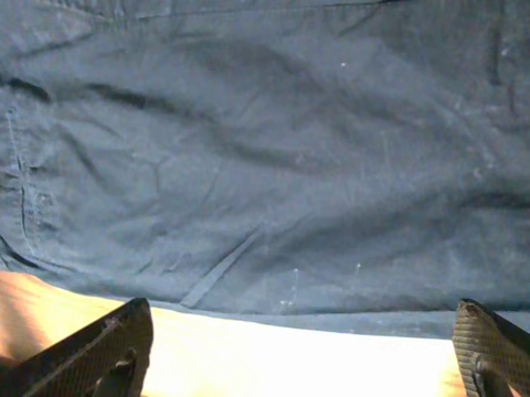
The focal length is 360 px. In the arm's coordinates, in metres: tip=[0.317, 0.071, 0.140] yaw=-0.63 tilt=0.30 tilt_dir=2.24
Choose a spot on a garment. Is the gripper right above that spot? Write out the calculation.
Garment: at (316, 164)
Where the gripper would land: (369, 173)
Offset right in the image ≈ -0.036 m
Offset up in the image ≈ 0.003 m
Image right, in the arm's axes = (cos(yaw), sin(yaw)) = (cos(-0.63), sin(-0.63)) = (0.808, -0.589)
Image up, in the arm's axes = (-sin(yaw), cos(yaw)) = (0.589, 0.808)
Move = offset right × image right + offset up × image up = -0.036 × (0.808, -0.589) + 0.003 × (0.589, 0.808) = (-0.027, 0.024) m
Goal = tip + move = (0.317, 0.071) + (-0.027, 0.024) = (0.290, 0.095) m
Distance to move = √((-0.027)² + 0.024²) = 0.036 m
Lined up (within 0.02 m)? 0.036 ≥ 0.02, so no
